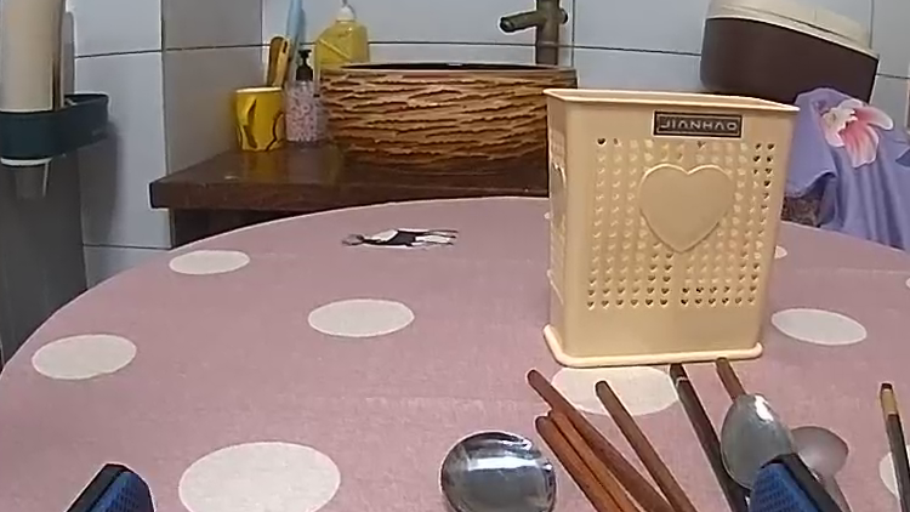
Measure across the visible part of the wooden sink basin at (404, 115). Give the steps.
True size ≈ 13.7 cm
Edges: (449, 64), (449, 168)
Apparent size = 168 − 64 = 104 px
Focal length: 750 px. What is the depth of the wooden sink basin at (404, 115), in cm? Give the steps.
Depth = focal length × true size ÷ apparent size = 750 × 13.7 ÷ 104 = 98.8 cm
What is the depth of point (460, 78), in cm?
94.1
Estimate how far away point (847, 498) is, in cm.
28.6
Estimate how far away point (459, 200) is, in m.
0.858
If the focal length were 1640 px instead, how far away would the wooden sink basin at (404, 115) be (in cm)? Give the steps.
Depth = focal length × true size ÷ apparent size = 1640 × 13.7 ÷ 104 = 216.0 cm
